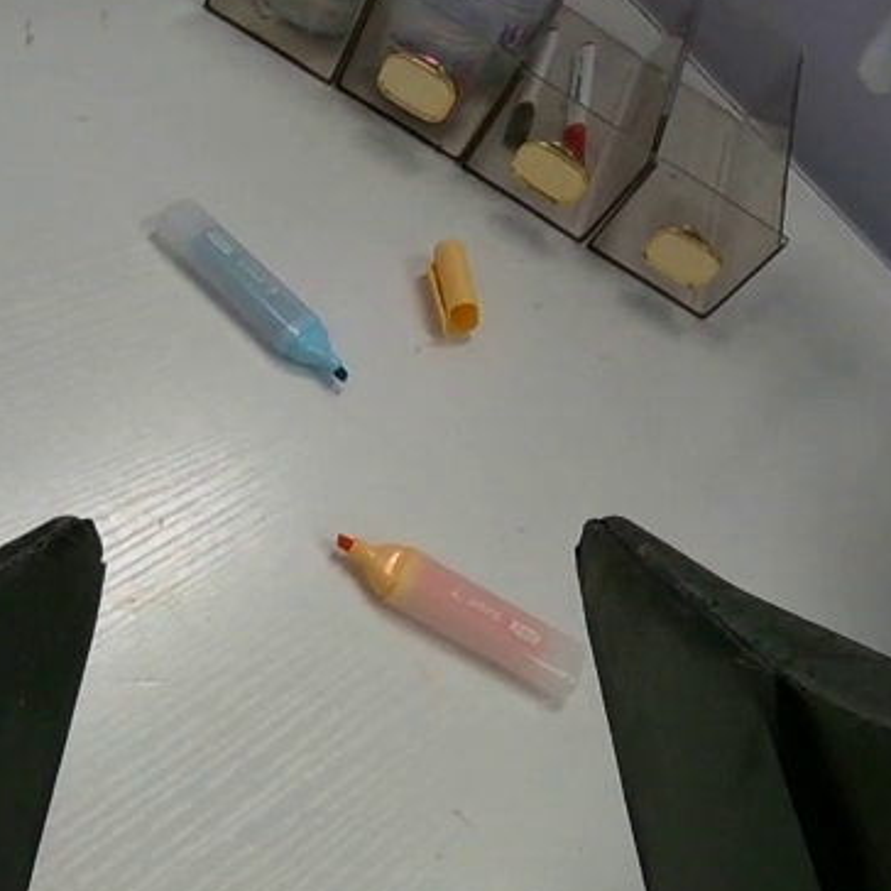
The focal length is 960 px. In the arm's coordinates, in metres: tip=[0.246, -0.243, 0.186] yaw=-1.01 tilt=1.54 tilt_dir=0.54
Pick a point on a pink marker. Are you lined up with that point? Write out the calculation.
Pink marker: pixel (461, 618)
Where the gripper would land if it went straight down: (132, 821)
Gap right in the image ~ 0.106 m
Gap up in the image ~ 0.078 m
Image right, in the arm's axes = (cos(yaw), sin(yaw)) = (cos(-1.01), sin(-1.01)) = (0.532, -0.847)
Image up, in the arm's axes = (-sin(yaw), cos(yaw)) = (0.847, 0.532)
Move = gap right * image right + gap up * image up = 0.106 * (0.532, -0.847) + 0.078 * (0.847, 0.532) = (0.122, -0.048) m
Goal = tip + move = (0.246, -0.243) + (0.122, -0.048) = (0.368, -0.291) m
Length of the move = sqrt(0.122**2 + (-0.048)**2) = 0.131 m
Lined up (within 0.02 m)? 0.131 >= 0.02, so no
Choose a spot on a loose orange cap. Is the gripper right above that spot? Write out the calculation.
Loose orange cap: pixel (451, 287)
Where the gripper would land if it went straight down: (132, 821)
Gap right in the image ~ 0.104 m
Gap up in the image ~ 0.232 m
Image right, in the arm's axes = (cos(yaw), sin(yaw)) = (cos(-1.01), sin(-1.01)) = (0.532, -0.847)
Image up, in the arm's axes = (-sin(yaw), cos(yaw)) = (0.847, 0.532)
Move = gap right * image right + gap up * image up = 0.104 * (0.532, -0.847) + 0.232 * (0.847, 0.532) = (0.252, 0.035) m
Goal = tip + move = (0.246, -0.243) + (0.252, 0.035) = (0.498, -0.208) m
Length of the move = sqrt(0.252**2 + 0.035**2) = 0.254 m
Lined up (within 0.02 m)? 0.254 >= 0.02, so no
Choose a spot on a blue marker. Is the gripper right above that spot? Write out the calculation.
Blue marker: pixel (248, 292)
Where the gripper would land if it went straight down: (132, 821)
Gap right in the image ~ 0.014 m
Gap up in the image ~ 0.201 m
Image right, in the arm's axes = (cos(yaw), sin(yaw)) = (cos(-1.01), sin(-1.01)) = (0.532, -0.847)
Image up, in the arm's axes = (-sin(yaw), cos(yaw)) = (0.847, 0.532)
Move = gap right * image right + gap up * image up = 0.014 * (0.532, -0.847) + 0.201 * (0.847, 0.532) = (0.178, 0.095) m
Goal = tip + move = (0.246, -0.243) + (0.178, 0.095) = (0.424, -0.148) m
Length of the move = sqrt(0.178**2 + 0.095**2) = 0.202 m
Lined up (within 0.02 m)? 0.202 >= 0.02, so no
